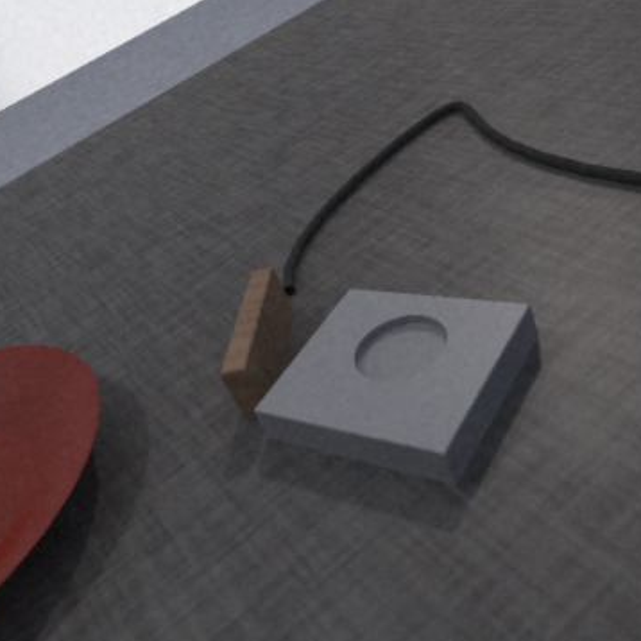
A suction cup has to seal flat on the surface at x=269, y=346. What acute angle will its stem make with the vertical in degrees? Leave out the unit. 90
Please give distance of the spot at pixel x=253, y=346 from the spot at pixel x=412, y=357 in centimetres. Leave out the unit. 6.9
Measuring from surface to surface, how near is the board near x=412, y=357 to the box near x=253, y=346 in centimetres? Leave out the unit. 0.7
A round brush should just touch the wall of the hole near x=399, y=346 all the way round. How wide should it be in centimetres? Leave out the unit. 3.9
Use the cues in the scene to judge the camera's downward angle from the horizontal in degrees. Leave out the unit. 34
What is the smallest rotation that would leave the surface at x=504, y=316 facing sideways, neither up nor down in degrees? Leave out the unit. 90
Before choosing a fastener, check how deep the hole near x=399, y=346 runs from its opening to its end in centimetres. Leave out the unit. 0.4
